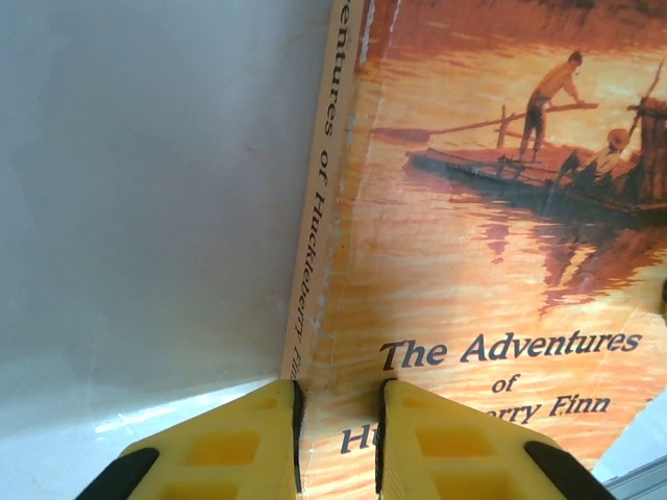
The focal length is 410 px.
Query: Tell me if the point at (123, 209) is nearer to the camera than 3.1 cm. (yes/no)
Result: no
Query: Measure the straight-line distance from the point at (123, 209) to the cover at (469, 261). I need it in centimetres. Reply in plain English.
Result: Straight line: 6.2 cm.
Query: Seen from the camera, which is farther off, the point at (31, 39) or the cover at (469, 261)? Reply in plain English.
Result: The cover at (469, 261) is the farther one.
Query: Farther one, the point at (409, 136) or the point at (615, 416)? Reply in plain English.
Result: I'd go with the point at (615, 416).
